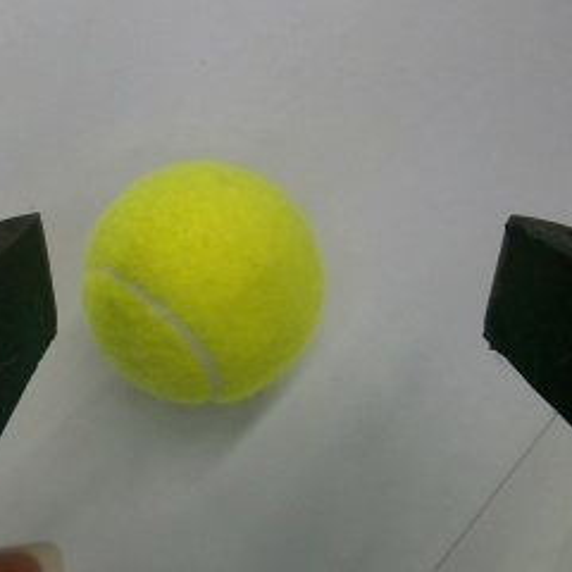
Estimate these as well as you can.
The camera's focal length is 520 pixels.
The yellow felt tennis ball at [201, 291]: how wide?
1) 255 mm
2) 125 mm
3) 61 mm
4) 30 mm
3
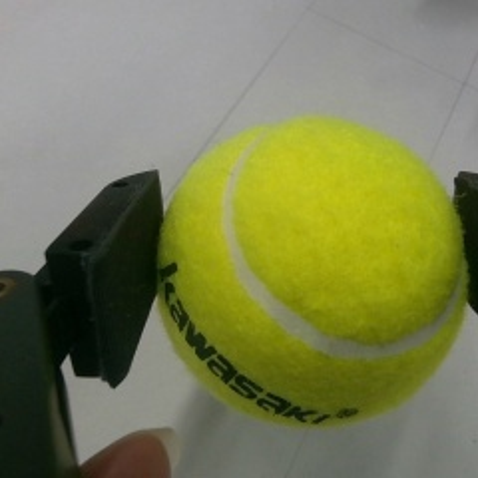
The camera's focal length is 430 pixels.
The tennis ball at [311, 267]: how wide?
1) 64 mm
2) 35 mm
1
